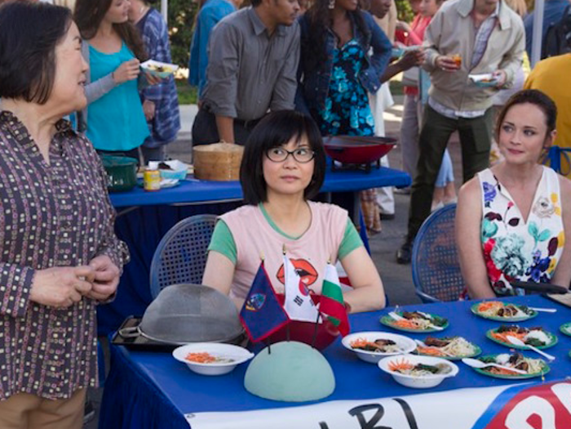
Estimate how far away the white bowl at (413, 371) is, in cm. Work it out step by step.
Opposite edges: (377, 363), (458, 372)
Physical size ≈ 21.9 cm
Size in pixels = √((458 − 377)² + (372 − 363)²) = 81 px
Focal length ≈ 1680 px
Depth = focal length × physical size / size in pixels = 1680 × 21.9 / 81 = 454.2 cm
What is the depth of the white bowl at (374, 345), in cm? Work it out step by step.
Opposite edges: (342, 345), (416, 345)
Physical size ≈ 22.3 cm
Size in pixels = 416 − 342 = 74 px
Depth = focal length × physical size / size in pixels = 1680 × 22.3 / 74 = 506.3 cm
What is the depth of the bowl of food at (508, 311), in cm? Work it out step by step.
Opposite edges: (471, 305), (535, 316)
Physical size ≈ 21.9 cm
Size in pixels = √((535 − 471)² + (316 − 305)²) = 65 px
Depth = focal length × physical size / size in pixels = 1680 × 21.9 / 65 = 566.0 cm
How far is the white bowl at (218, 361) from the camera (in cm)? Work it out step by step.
Opposite edges: (172, 355), (254, 355)
Physical size ≈ 23.0 cm
Size in pixels = 254 − 172 = 82 px
Depth = focal length × physical size / size in pixels = 1680 × 23.0 / 82 = 471.2 cm
